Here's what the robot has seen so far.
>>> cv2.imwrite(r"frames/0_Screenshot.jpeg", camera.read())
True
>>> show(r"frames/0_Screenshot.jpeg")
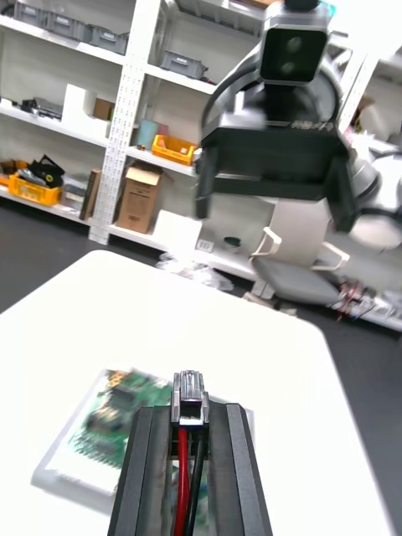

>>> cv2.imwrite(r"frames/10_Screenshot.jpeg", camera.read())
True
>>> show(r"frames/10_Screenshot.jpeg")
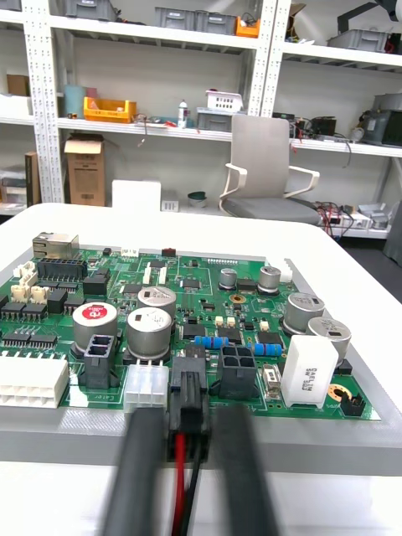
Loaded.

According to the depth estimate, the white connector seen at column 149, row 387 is 0.12 m from the camera.
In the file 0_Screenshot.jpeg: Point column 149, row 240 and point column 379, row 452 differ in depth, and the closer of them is point column 379, row 452.
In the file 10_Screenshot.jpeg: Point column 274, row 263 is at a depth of 0.23 m.
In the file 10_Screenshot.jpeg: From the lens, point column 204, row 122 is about 2.29 m away.
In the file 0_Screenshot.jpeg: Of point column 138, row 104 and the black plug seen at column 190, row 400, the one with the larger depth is point column 138, row 104.
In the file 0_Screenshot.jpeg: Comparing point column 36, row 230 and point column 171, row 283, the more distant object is point column 36, row 230.
